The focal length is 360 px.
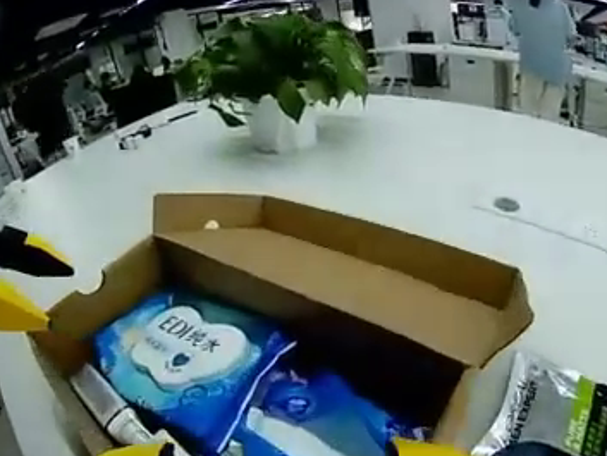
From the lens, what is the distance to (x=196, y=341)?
0.257 meters

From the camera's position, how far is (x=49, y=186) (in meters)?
0.993

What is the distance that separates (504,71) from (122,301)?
3.353 m

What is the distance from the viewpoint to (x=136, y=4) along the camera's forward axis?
5.097 meters

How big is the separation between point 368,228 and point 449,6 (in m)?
5.760

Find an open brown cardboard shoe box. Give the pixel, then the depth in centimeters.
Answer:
(413, 267), 32.9 centimeters

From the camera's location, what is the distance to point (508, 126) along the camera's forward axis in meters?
0.751

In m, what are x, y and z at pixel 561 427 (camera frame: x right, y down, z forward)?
(0.192, 0.132, 0.182)

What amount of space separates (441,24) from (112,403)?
19.346 feet

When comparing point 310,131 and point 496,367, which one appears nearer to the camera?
point 496,367

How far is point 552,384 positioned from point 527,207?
292 mm

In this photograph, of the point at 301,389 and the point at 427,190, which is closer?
the point at 301,389

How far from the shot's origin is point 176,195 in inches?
13.49

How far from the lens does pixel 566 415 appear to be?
189 mm

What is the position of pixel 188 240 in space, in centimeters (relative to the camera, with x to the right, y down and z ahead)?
(-10.4, 0.9, 31.6)

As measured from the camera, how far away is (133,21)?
5247 millimetres

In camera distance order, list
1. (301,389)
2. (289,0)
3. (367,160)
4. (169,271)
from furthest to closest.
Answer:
(289,0), (367,160), (169,271), (301,389)

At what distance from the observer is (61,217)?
694 mm
